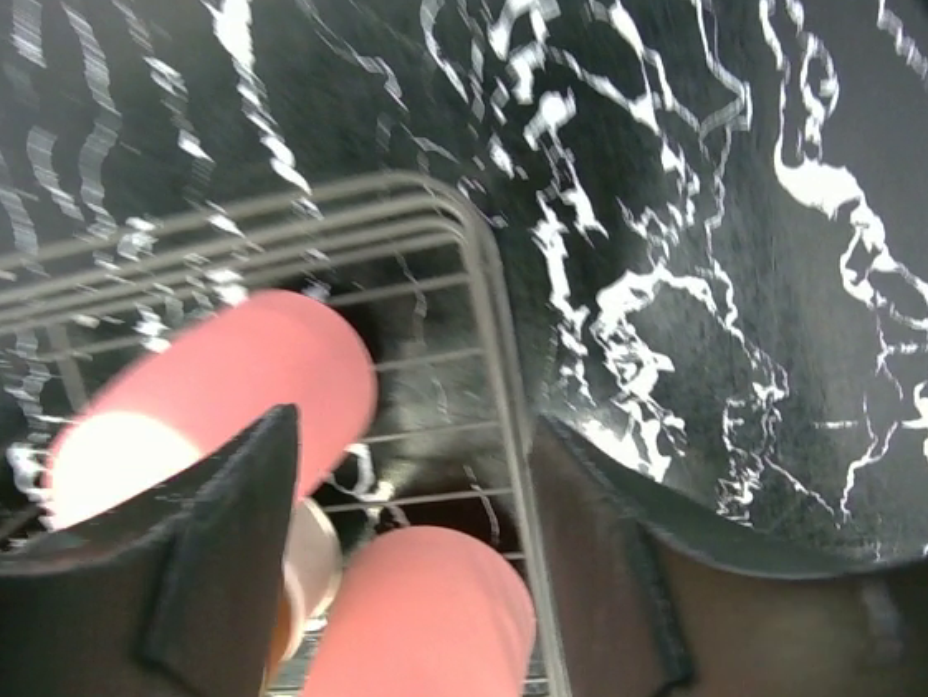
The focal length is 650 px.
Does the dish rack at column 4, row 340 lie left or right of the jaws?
Easy: left.
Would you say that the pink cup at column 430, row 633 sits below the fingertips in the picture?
Yes.
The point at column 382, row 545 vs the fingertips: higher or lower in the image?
In the image, the point at column 382, row 545 appears lower than the fingertips.
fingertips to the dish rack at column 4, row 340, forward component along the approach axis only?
About 13.1cm.
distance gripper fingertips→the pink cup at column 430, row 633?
My estimate: 10.5cm.
